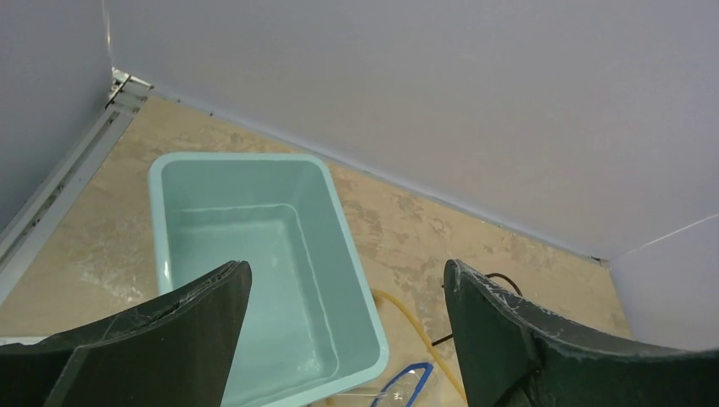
pixel (697, 144) vs pixel (386, 27) nearer = pixel (386, 27)
pixel (336, 260) depth = 47.6 cm
pixel (136, 251) depth value = 47.1 cm
pixel (480, 323) observed depth = 10.3 cm
lens-to-pixel (143, 228) distance = 49.1 cm
pixel (253, 53) distance from lens = 55.8 cm
